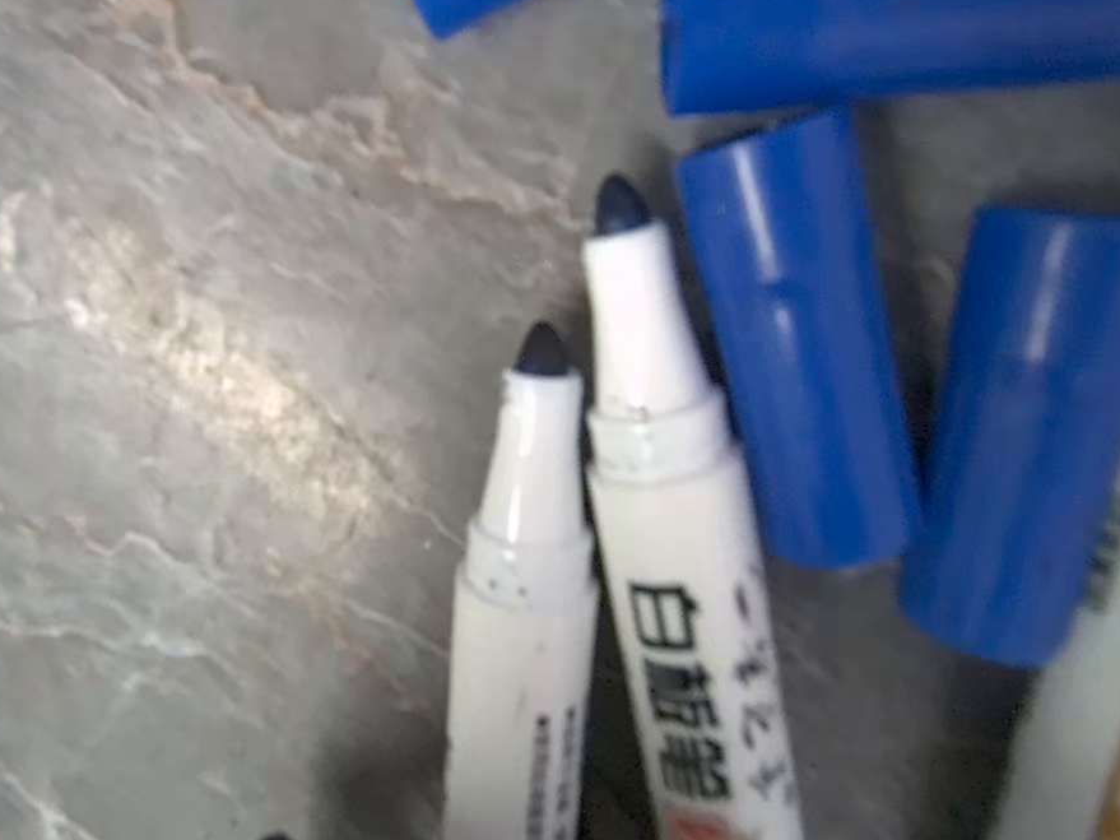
(1) Which horizontal direction in the image must a gripper holding the blue plastic cap at (1072, 282) go to deliver it to the blue pen cap at (775, 191), left or right?
Solution: Left
(2) Which side of the blue plastic cap at (1072, 282) needs a block so the blue pen cap at (775, 191) can't slide sideways into it, left or right, from the camera's view?
Solution: Left
